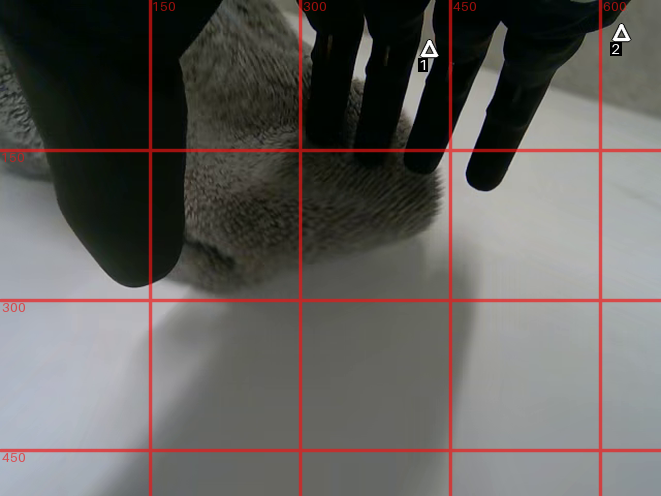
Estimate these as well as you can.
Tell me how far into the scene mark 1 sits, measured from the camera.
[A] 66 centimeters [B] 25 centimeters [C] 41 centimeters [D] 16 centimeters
[A] 66 centimeters

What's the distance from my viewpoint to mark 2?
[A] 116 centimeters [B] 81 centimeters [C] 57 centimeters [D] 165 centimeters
[C] 57 centimeters

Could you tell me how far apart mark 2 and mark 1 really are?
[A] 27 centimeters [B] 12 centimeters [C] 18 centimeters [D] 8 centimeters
[A] 27 centimeters

